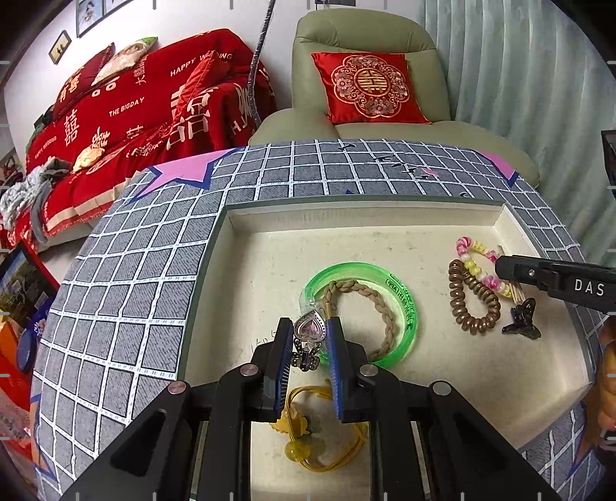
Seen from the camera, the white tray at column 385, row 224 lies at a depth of 0.210 m.
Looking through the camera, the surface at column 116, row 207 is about 0.278 m away.
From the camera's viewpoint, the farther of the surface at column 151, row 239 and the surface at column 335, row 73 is the surface at column 335, row 73.
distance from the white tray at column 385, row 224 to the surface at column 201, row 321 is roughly 0.173 m
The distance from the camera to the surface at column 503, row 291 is 0.140 m.
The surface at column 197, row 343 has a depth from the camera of 0.124 m.
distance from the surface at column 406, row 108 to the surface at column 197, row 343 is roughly 0.986 m
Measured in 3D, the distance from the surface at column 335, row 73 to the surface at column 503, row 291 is 0.940 m.
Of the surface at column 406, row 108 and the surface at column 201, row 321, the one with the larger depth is the surface at column 406, row 108.
